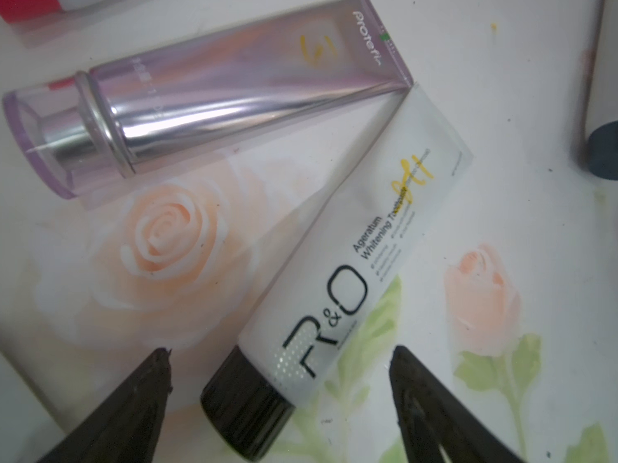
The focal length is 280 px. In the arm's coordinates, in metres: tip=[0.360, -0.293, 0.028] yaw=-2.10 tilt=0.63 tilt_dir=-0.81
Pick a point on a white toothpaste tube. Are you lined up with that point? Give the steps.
White toothpaste tube: pixel (337, 275)
Going straight down, the gripper lands at: (285, 364)
Gap right in the picture: about 0.021 m
Gap up in the picture: about 0.028 m
Picture right, in the arm's axes = (cos(yaw), sin(yaw)) = (cos(-2.10), sin(-2.10)) = (-0.505, -0.863)
Picture up, in the arm's axes = (-sin(yaw), cos(yaw)) = (0.863, -0.505)
Move = gap right * picture right + gap up * picture up = 0.021 * (-0.505, -0.863) + 0.028 * (0.863, -0.505) = (0.014, -0.032) m
New position = tip + move = (0.360, -0.293) + (0.014, -0.032) = (0.374, -0.325) m
Distance to move = sqrt(0.014^2 + (-0.032)^2) = 0.035 m
Lined up (within 0.02 m)? 0.035 >= 0.02, so no
